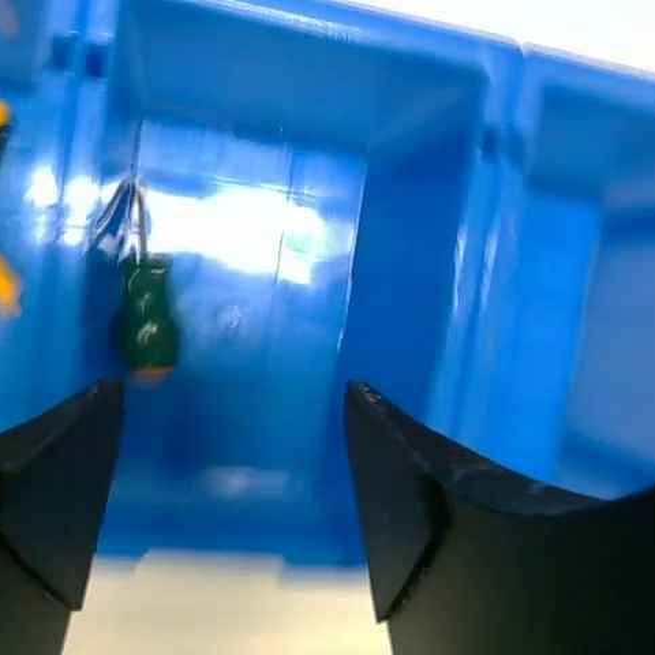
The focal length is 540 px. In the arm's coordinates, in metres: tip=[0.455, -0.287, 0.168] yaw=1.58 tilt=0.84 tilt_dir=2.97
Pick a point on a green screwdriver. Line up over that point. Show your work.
Green screwdriver: pixel (149, 321)
Spot straight below the gripper: (189, 348)
Offset right in the picture: about -0.021 m
Offset up in the picture: about 0.015 m
Picture right, in the arm's axes = (cos(yaw), sin(yaw)) = (cos(1.58), sin(1.58)) = (-0.009, 1.000)
Picture up, in the arm's axes = (-sin(yaw), cos(yaw)) = (-1.000, -0.009)
Move = offset right * picture right + offset up * picture up = -0.021 * (-0.009, 1.000) + 0.015 * (-1.000, -0.009) = (-0.015, -0.021) m
Target = tip + move = (0.455, -0.287) + (-0.015, -0.021) = (0.440, -0.308) m
Length of the move = sqrt((-0.015)^2 + (-0.021)^2) = 0.026 m
Lined up before moving (within 0.02 m)? 0.026 >= 0.02, so no
